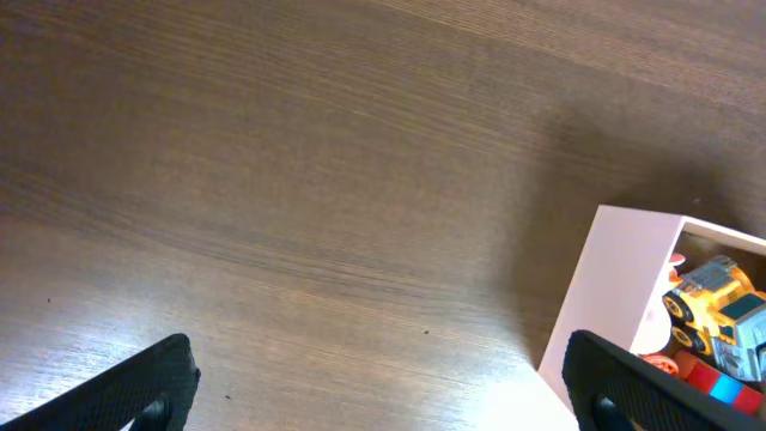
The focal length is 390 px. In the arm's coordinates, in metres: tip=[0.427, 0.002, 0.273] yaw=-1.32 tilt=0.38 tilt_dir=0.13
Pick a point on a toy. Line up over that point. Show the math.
Toy: pixel (713, 304)
Where the gripper would land: (370, 227)
Error right in the picture ≈ 0.300 m
Error up in the picture ≈ -0.061 m
Picture right, in the arm's axes = (cos(yaw), sin(yaw)) = (cos(-1.32), sin(-1.32)) = (0.248, -0.969)
Picture up, in the arm's axes = (-sin(yaw), cos(yaw)) = (0.969, 0.248)
Move = error right · picture right + error up · picture up = 0.300 · (0.248, -0.969) + (-0.061) · (0.969, 0.248) = (0.015, -0.306) m
Goal = tip + move = (0.427, 0.002) + (0.015, -0.306) = (0.442, -0.304) m
Distance to move = √(0.015² + (-0.306)²) = 0.306 m
Lined up before the move (within 0.02 m)? 0.306 ≥ 0.02, so no
